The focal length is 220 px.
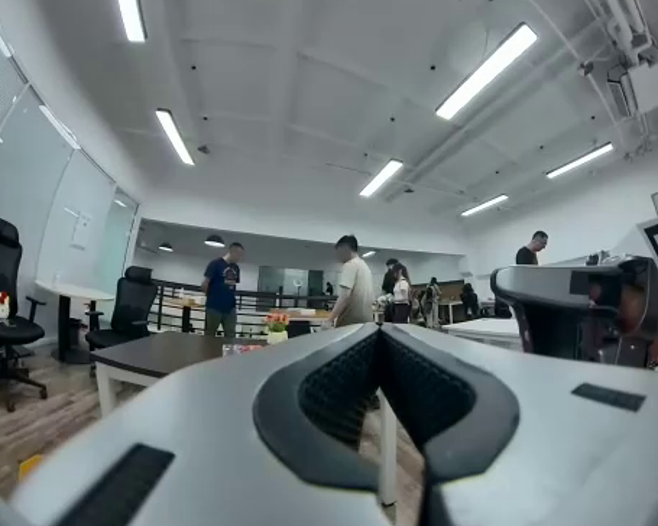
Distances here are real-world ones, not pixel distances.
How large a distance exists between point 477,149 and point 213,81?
435.0 centimetres

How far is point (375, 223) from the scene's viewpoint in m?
4.899

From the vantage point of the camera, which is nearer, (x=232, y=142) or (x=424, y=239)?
(x=232, y=142)

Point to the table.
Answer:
(165,351)

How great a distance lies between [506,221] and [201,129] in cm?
696.8

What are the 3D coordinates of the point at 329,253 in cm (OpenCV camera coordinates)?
(-0.8, -31.6, 756.0)

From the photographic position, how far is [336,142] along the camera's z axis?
3.416 meters

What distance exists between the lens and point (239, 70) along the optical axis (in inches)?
85.45

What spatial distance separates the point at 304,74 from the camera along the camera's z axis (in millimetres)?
2215

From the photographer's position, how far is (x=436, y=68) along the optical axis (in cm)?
171.8

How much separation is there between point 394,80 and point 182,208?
4340 millimetres

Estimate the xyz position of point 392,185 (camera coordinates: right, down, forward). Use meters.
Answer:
(1.395, -1.723, 4.504)

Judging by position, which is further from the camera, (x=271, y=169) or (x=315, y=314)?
(x=271, y=169)

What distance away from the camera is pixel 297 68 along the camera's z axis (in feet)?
6.997

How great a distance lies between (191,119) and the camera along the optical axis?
2.941 metres

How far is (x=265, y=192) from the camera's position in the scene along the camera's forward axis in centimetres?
438.7

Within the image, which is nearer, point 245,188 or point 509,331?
point 509,331

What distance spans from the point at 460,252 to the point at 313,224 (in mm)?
4133
